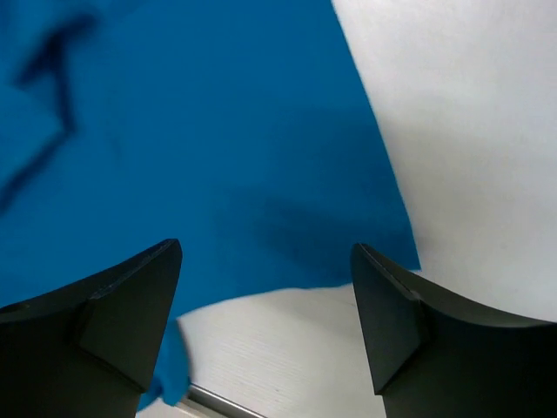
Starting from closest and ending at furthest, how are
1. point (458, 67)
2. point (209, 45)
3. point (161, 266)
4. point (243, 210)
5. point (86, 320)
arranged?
point (86, 320) < point (161, 266) < point (458, 67) < point (209, 45) < point (243, 210)

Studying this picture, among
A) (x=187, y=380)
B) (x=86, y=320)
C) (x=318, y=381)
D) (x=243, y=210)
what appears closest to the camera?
(x=86, y=320)

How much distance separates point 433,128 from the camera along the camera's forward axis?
0.174 metres

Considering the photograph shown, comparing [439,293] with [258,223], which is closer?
[439,293]

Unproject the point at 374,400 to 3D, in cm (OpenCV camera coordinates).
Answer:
(7.4, 14.4, 26.1)

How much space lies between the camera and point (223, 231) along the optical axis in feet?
0.789

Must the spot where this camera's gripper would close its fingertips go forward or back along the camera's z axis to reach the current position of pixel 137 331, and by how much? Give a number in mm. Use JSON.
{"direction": "back", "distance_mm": 40}

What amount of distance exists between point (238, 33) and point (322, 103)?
59mm

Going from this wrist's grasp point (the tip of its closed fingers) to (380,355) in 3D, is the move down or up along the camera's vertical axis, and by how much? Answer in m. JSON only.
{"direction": "down", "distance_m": 0.030}

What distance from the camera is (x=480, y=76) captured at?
160 mm

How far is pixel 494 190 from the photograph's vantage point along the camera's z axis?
0.581 feet

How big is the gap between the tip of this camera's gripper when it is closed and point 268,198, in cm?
7.5

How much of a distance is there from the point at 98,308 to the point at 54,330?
0.017 metres

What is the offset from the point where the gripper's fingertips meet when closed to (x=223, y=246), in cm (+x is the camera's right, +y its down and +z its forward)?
(-3.4, 0.6, 9.6)

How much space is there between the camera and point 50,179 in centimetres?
27.2

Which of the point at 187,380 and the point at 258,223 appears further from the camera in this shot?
the point at 187,380

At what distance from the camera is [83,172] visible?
0.846 feet

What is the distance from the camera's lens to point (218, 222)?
0.783 feet

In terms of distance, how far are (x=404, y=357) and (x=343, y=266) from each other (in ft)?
0.429

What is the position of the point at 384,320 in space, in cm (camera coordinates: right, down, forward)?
(3.3, 3.4, 10.8)

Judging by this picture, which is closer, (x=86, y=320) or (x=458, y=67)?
(x=86, y=320)

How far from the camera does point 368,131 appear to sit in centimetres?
18.4

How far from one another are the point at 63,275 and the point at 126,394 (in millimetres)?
264

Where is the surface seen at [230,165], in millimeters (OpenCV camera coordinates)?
(-31, -31, 218)

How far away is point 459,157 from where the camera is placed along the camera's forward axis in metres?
0.176

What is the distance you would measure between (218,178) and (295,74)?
83 millimetres

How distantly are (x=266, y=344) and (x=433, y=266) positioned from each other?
0.469 feet
